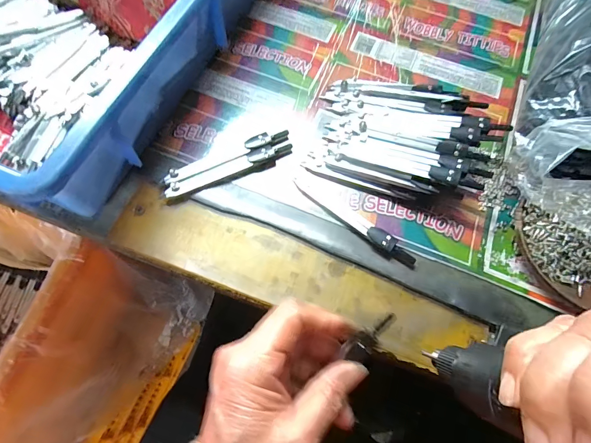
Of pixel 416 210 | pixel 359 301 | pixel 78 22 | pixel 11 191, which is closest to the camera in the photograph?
pixel 11 191

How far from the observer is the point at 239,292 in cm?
25.4

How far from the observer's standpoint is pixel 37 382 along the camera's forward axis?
378 mm

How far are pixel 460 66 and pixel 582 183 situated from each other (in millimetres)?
164

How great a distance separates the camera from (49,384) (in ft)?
1.301

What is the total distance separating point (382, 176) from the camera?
0.284 meters

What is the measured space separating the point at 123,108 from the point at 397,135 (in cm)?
21.0

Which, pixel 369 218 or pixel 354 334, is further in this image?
pixel 369 218

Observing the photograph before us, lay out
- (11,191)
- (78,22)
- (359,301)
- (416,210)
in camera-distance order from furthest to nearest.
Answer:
1. (78,22)
2. (416,210)
3. (359,301)
4. (11,191)

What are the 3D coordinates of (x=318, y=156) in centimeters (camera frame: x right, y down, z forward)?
(2.0, -5.6, 29.7)

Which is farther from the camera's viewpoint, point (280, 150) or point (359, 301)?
point (280, 150)

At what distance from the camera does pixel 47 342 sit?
0.375m

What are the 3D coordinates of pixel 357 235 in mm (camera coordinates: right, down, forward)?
(48, 11, 270)

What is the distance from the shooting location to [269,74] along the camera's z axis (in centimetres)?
34.1

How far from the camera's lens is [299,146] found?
30.7 centimetres

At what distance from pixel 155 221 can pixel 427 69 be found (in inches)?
11.79

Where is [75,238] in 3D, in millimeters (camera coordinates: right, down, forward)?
(-248, 19, 389)

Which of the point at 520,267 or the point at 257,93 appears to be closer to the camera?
the point at 520,267

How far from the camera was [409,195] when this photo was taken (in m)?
0.280

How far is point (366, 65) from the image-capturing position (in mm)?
348

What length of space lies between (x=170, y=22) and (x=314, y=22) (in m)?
0.177

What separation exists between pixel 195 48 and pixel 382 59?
0.184 metres

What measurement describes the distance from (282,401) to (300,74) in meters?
0.289
